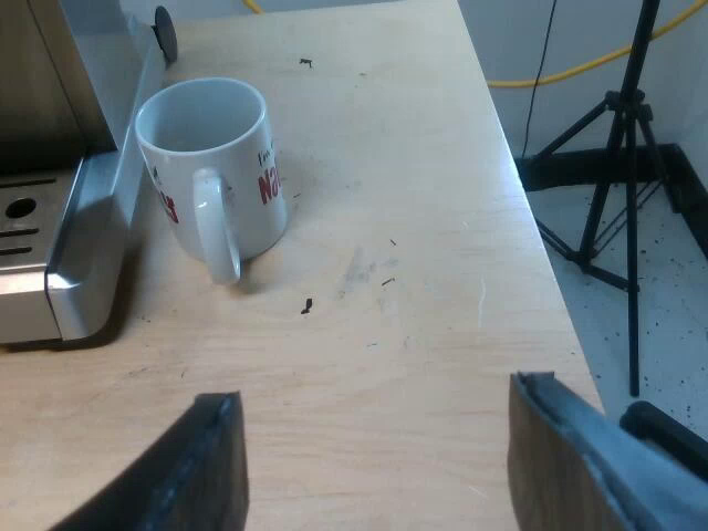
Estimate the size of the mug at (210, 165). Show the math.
True span ≈ 14.0 cm
Edge pixels: (192, 80), (236, 282)
Span in the image = √((236 - 192)² + (282 - 80)²) = 207 px
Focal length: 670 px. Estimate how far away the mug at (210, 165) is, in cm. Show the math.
Depth = focal length × true span / span in the image = 670 × 14.0 / 207 = 45.3 cm
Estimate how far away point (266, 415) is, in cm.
38.3
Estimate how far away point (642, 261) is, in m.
1.42
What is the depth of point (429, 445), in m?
0.36
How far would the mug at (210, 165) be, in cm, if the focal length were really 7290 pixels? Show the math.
Depth = focal length × true span / span in the image = 7290 × 14.0 / 207 = 493.0 cm
